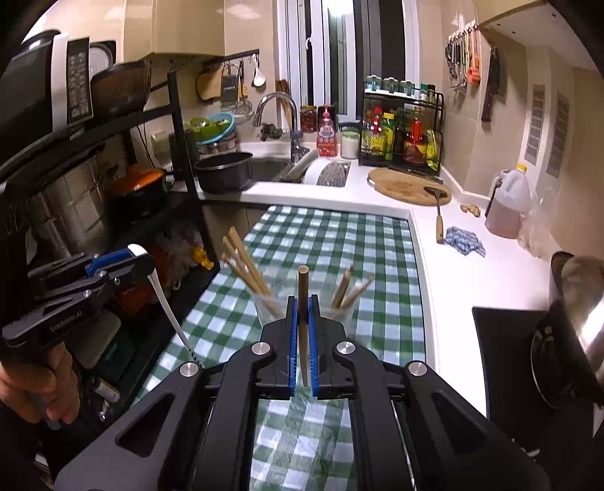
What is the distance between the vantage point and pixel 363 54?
89.4 cm

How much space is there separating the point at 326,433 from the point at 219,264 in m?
0.946

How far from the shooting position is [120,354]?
560 millimetres

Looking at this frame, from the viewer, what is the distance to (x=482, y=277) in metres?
0.428

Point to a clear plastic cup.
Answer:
(340, 314)

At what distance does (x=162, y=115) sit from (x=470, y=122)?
1077 mm

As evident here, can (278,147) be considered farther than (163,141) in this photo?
Yes

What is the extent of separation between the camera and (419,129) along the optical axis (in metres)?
0.855

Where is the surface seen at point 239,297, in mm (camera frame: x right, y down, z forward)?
(-138, 110, 495)

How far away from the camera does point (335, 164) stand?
35.26 inches

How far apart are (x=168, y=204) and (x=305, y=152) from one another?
67.3cm

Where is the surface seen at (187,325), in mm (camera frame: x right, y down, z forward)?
(-242, 166, 429)

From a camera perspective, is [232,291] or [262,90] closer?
[232,291]

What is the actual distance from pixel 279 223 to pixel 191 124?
0.881 m

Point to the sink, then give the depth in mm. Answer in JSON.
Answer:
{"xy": [272, 166], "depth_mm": 1101}

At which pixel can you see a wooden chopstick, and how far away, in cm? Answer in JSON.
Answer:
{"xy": [303, 302], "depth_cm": 11.9}

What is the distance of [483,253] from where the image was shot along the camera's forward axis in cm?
49.4

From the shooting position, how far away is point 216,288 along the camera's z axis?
1.692 ft

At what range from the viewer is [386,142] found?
0.966 meters

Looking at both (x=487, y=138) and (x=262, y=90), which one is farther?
(x=262, y=90)

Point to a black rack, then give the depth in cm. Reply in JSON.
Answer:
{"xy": [130, 147], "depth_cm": 77.2}
